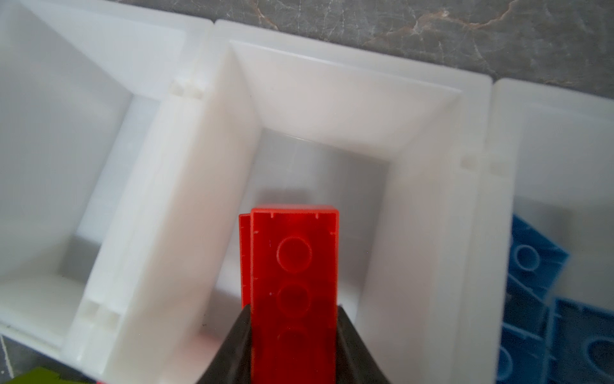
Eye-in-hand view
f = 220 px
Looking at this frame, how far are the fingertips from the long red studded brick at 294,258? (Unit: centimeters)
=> approx. 3.6 cm
